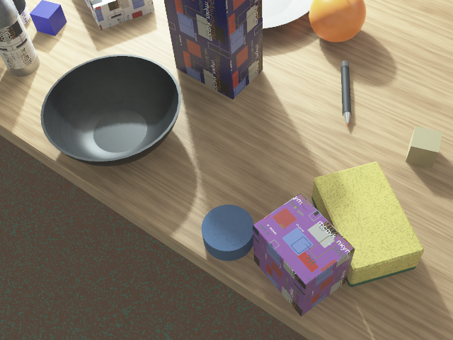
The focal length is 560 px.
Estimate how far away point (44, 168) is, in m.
1.580
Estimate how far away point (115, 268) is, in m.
1.392
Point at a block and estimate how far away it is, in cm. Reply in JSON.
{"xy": [48, 18], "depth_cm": 77.3}
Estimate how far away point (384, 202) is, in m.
0.567
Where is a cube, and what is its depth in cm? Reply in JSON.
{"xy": [424, 146], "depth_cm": 61.6}
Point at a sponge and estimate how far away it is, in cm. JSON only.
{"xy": [368, 222], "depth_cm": 55.5}
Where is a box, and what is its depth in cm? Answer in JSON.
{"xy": [301, 253], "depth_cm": 50.1}
